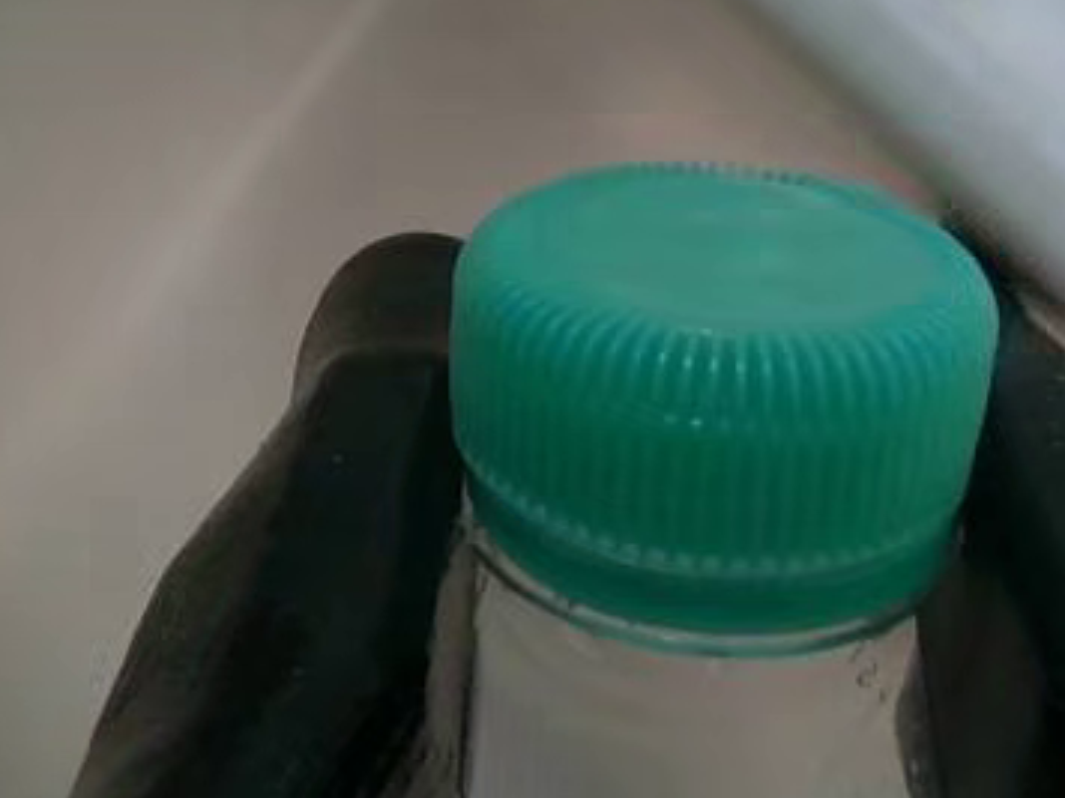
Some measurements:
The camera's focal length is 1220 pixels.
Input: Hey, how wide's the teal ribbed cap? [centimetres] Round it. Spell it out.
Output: three centimetres
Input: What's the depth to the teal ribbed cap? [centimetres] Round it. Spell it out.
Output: six centimetres
